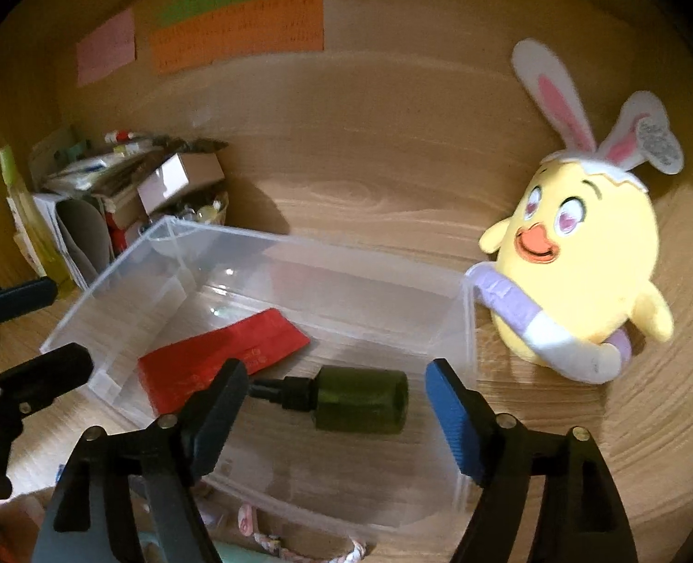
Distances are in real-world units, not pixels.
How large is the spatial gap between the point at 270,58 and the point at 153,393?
0.30m

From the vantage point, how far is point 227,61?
20.8cm

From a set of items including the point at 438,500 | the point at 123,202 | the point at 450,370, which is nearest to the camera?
the point at 450,370

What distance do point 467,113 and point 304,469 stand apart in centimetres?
31.1

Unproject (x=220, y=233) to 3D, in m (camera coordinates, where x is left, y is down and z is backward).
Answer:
(0.099, -0.039, -0.208)

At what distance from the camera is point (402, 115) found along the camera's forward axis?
0.752ft

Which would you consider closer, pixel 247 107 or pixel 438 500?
pixel 438 500

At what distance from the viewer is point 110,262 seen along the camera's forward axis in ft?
0.82

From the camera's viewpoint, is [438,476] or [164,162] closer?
[438,476]

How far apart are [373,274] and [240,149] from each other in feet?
0.68

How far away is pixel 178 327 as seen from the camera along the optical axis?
226 mm

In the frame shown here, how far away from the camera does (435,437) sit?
169 mm

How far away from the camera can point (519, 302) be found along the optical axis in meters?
0.16

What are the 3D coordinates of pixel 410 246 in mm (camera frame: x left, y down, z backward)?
(-73, -40, -319)

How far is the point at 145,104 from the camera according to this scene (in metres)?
0.24

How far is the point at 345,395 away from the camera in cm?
15.4

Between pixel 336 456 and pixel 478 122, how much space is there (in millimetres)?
295

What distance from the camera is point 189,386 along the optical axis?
0.16 meters

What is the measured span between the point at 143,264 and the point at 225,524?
209 millimetres

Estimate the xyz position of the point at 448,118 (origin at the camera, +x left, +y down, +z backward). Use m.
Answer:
(-0.095, -0.150, -0.221)

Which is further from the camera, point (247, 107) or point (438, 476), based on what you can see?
point (247, 107)

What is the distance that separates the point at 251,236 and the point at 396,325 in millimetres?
134

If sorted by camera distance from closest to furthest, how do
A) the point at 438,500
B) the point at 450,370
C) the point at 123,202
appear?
the point at 450,370, the point at 438,500, the point at 123,202
